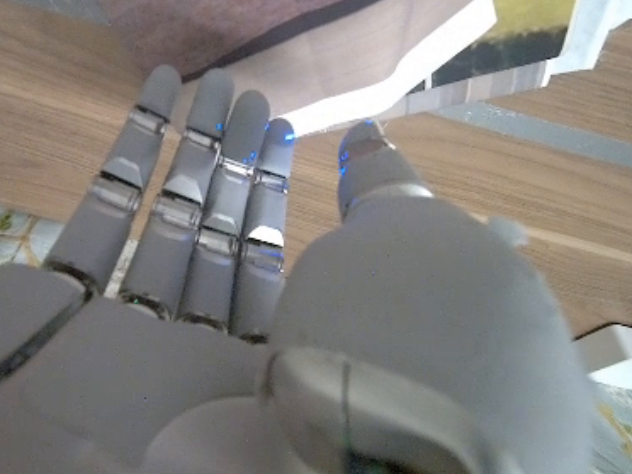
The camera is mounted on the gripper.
Using depth, how far is the surface at (79,102) from the surface at (328,145)?
Answer:
9.1 in
Depth of the surface at (209,252) from the viewer?
Answer:
4.4 in
Relative to the camera, is the surface at (510,4) farther off than the surface at (571,114)?
Answer:
Nope
Give me the depth of the surface at (79,102).
Answer:
12.1 in
How far is the surface at (510,4) from the surface at (571,114)?
Answer:
4.8 in
How far into the scene is the surface at (328,145), counting from the camera?
Answer:
13.9 in
please estimate depth for the surface at (457,33)
Answer:
8.9 in
Please report the distance between the lens and the surface at (580,260).
Answer:
18.8 in
